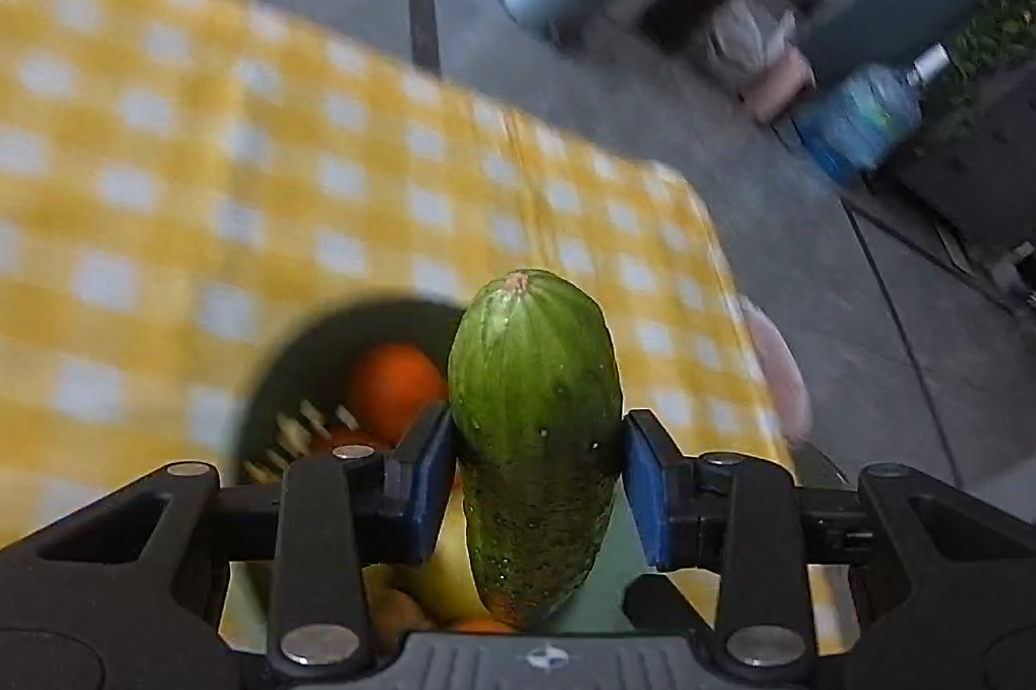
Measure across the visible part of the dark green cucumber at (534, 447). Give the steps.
Physical size ≈ 2.9 cm
Edges: (459, 456), (619, 437)
Size in pixels = √((619 − 459)² + (456 − 437)²) = 161 px
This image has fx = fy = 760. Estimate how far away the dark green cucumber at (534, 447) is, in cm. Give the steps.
Distance = focal length × physical size ÷ size in pixels = 760 × 2.9 ÷ 161 = 13.7 cm
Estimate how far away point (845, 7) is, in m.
2.293
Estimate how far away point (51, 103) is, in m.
0.323
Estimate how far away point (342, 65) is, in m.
0.490
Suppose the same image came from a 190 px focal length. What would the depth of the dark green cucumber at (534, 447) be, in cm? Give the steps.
Distance = focal length × physical size ÷ size in pixels = 190 × 2.9 ÷ 161 = 3.4 cm
